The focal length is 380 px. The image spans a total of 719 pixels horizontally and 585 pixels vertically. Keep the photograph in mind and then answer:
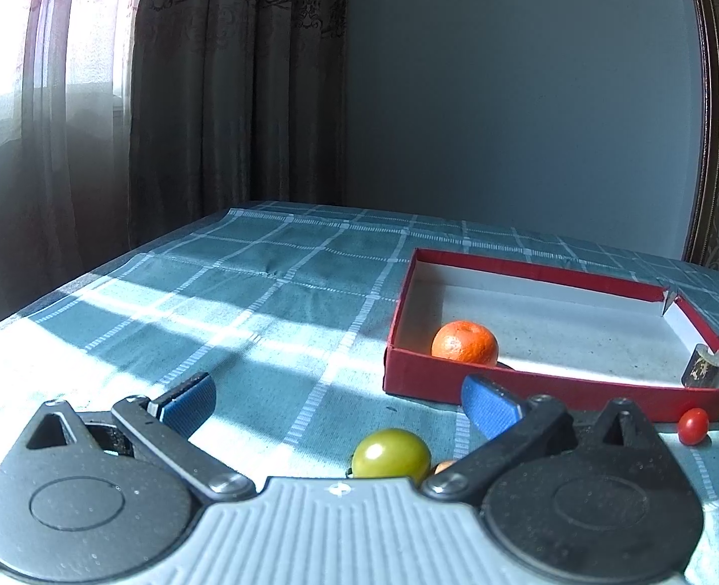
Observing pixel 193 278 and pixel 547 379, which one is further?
pixel 193 278

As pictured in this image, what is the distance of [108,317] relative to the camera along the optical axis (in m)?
0.272

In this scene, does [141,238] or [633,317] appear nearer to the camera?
[633,317]

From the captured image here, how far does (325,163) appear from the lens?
1.273 m

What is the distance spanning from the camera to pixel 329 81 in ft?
3.835

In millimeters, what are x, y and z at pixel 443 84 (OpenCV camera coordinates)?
(280, -673, 1067)

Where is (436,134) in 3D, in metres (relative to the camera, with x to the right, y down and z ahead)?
(0.259, -0.516, 1.141)

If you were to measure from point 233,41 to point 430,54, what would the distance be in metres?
0.665

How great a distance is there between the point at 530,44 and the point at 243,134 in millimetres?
909

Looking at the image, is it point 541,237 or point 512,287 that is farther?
point 541,237

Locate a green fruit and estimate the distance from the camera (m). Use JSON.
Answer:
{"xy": [391, 454], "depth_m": 0.147}

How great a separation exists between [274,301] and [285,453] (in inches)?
6.71

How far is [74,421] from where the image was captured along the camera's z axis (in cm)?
7.1

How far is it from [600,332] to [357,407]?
24.3 cm

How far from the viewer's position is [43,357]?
0.680ft

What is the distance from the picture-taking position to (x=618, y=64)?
2.527ft

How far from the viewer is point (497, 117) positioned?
1032mm

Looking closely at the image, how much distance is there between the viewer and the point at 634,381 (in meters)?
0.234
